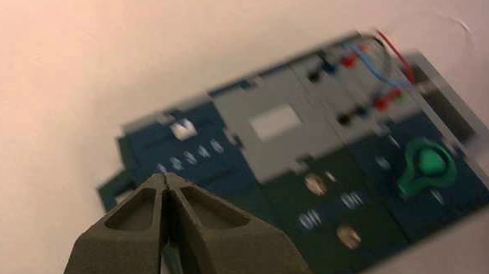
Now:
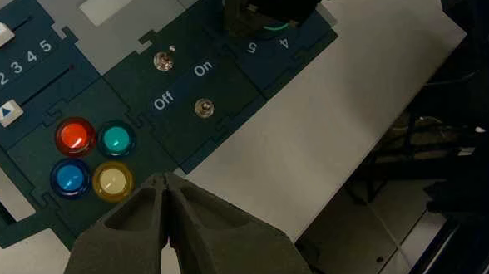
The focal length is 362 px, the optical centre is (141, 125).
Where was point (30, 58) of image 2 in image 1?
[203, 153]
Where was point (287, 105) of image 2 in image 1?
[422, 255]
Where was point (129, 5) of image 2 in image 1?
[292, 129]
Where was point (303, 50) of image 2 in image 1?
[457, 208]
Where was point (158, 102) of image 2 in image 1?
[305, 220]
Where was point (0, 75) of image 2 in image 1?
[177, 161]
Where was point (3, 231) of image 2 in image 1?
out of view
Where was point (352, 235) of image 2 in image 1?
out of view
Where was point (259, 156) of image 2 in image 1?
out of view
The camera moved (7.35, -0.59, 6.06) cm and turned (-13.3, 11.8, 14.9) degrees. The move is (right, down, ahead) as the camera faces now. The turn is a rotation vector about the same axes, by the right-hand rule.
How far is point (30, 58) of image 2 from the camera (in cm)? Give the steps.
In image 1: (203, 153)
Lens distortion: small
With the camera's turn undone = (203, 153) rotated by (13.3, -11.8, -14.9) degrees = (123, 62)
Disparity in x = 123 - 30 = 93 px
Pixels from centre = 123 - 141 = -18 px
Depth = (focal length · move right - pixels from centre · move ahead) / disparity = (362 · 7.35 - (-18) · 6.06) / 93 = (2660.7 - (-109.08)) / 93 = 2769.78 / 93 = 29.8 cm
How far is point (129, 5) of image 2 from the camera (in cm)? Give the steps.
In image 1: (292, 129)
Lens distortion: small
With the camera's turn undone = (292, 129) rotated by (13.3, -11.8, -14.9) degrees = (200, 18)
Disparity in x = 200 - 129 = 71 px
Pixels from centre = 200 - 141 = 59 px
Depth = (focal length · move right - pixels from centre · move ahead) / disparity = (362 · 7.35 - 59 · 6.06) / 71 = (2660.7 - 357.54) / 71 = 2303.16 / 71 = 32.4 cm
